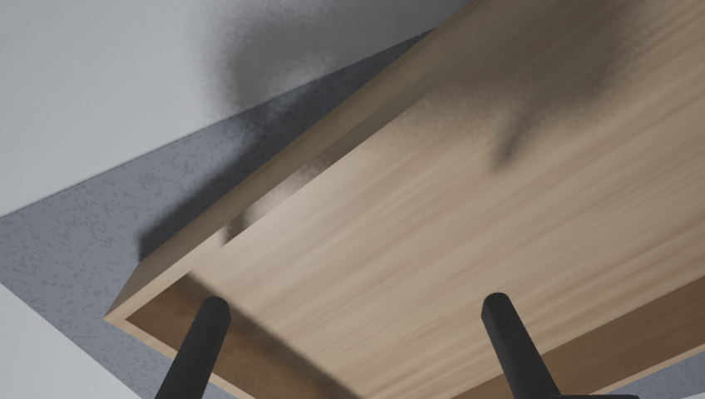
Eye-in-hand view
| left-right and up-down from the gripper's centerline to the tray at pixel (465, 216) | Right 4.3 cm / up 0.3 cm |
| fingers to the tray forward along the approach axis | 4.7 cm |
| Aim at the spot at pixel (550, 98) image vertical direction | Up |
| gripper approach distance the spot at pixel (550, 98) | 4.6 cm |
